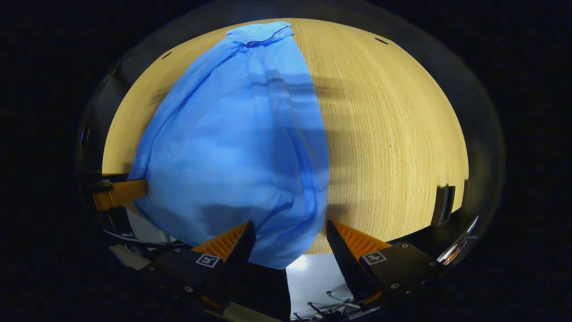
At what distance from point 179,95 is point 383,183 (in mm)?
297

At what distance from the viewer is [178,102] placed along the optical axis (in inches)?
5.35

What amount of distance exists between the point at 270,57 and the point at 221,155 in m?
0.19

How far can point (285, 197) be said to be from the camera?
13.6 centimetres

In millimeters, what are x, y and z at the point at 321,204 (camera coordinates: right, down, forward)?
(33, 43, 129)

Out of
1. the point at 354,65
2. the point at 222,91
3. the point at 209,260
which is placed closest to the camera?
the point at 209,260

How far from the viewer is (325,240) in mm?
142

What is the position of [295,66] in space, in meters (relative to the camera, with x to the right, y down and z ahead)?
(0.013, -0.166, 0.167)

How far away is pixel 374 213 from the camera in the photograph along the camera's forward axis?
0.13m

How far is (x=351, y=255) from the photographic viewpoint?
75mm

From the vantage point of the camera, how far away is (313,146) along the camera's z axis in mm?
145

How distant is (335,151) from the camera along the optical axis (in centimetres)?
14.4

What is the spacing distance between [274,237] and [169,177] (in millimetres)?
153

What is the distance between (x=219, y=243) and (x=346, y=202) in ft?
0.42

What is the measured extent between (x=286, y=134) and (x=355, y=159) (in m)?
0.08

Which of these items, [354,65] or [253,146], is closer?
[253,146]

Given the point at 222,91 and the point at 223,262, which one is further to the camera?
the point at 222,91

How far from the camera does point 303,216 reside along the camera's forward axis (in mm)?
131

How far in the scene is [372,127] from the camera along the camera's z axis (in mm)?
148

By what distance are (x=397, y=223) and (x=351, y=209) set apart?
8.3cm

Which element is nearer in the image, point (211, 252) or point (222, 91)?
point (211, 252)

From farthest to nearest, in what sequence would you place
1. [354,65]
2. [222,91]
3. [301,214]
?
[354,65]
[222,91]
[301,214]

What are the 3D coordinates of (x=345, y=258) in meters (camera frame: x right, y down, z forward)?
(0.045, 0.081, 0.080)
